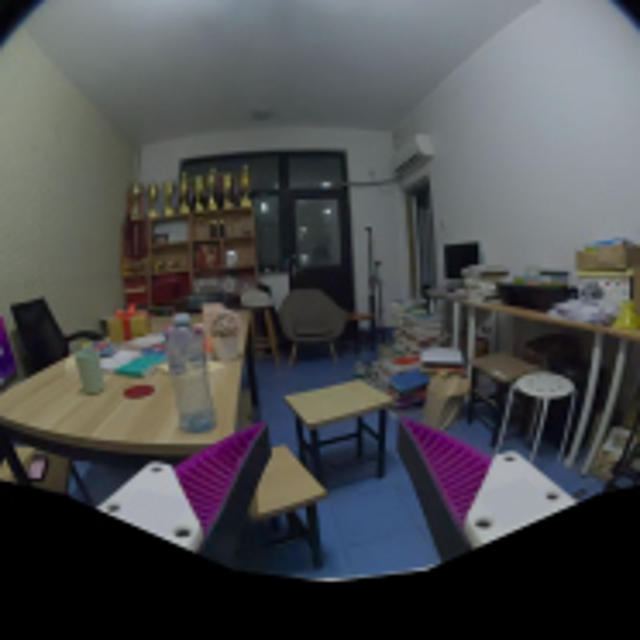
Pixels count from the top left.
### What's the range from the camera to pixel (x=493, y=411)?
approx. 72.8 inches

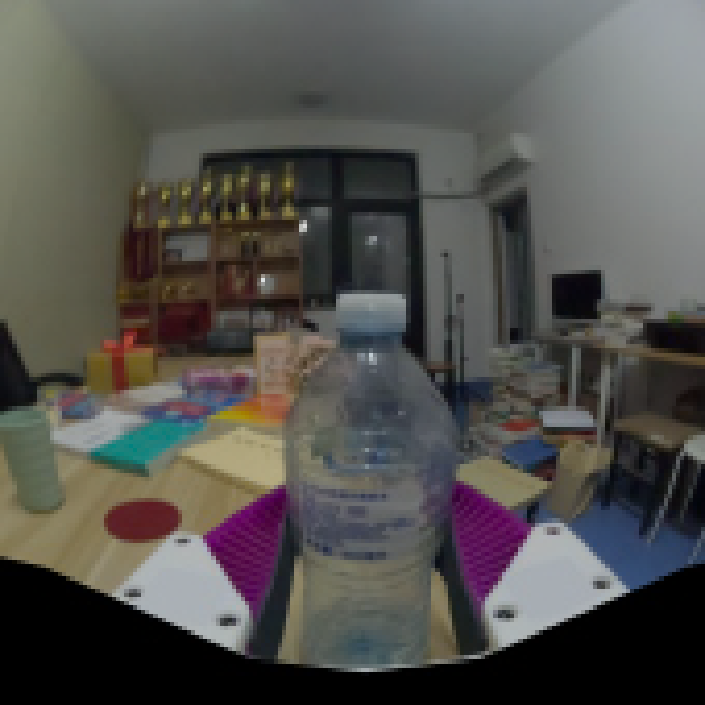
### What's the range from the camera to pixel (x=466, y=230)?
approx. 147.1 inches

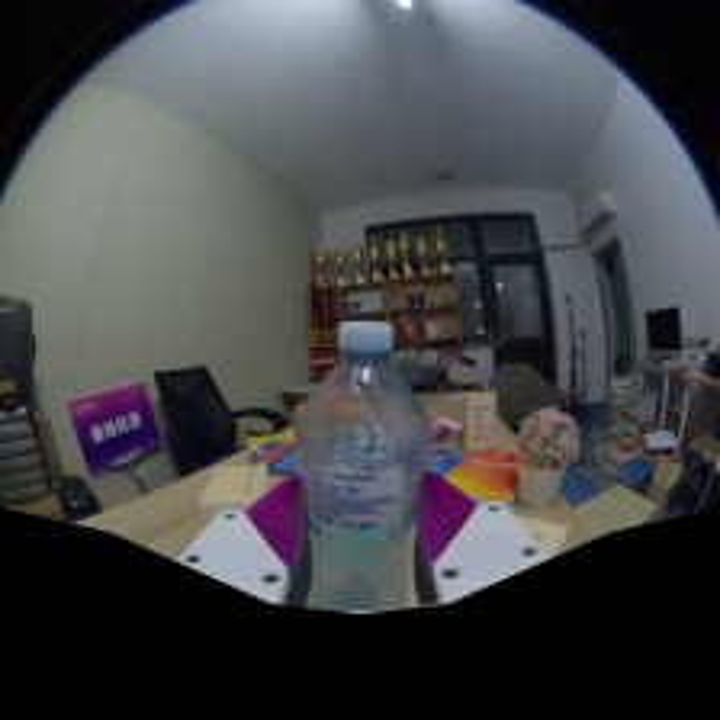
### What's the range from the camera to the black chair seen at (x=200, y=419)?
approx. 55.3 inches

